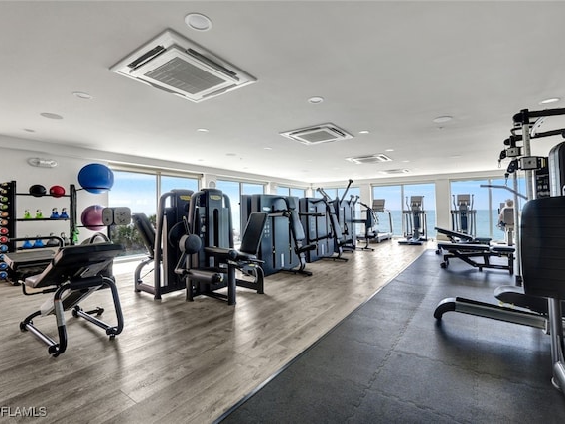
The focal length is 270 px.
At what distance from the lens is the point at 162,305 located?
373 cm

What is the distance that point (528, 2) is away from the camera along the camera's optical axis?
182 centimetres

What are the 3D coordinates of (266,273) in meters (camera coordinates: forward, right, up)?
(5.25, -0.29, -1.17)

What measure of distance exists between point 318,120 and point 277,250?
253 cm

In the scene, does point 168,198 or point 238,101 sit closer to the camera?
point 238,101

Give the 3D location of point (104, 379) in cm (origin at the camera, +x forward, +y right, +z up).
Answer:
(207, -129, -122)

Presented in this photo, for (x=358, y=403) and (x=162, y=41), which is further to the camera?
(x=162, y=41)

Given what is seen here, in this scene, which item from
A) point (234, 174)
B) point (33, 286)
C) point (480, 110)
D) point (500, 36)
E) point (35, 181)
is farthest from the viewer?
point (234, 174)

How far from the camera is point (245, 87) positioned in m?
3.23

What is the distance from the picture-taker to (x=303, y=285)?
4477mm

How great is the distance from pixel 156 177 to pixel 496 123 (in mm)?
7832

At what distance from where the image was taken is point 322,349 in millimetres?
2378

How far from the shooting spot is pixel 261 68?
9.09 ft

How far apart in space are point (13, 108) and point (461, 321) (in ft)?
20.2

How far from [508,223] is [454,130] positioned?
88.5 inches

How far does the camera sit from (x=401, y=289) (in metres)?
4.08

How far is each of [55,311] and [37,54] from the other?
2280mm

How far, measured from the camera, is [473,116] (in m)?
4.16

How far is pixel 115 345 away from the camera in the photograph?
8.59 feet

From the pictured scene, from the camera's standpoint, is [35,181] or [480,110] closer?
[480,110]

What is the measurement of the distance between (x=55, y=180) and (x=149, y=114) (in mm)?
3360

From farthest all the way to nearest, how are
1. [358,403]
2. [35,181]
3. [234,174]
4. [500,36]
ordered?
[234,174]
[35,181]
[500,36]
[358,403]

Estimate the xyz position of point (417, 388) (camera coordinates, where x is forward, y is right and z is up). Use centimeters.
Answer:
(182, 92, -120)
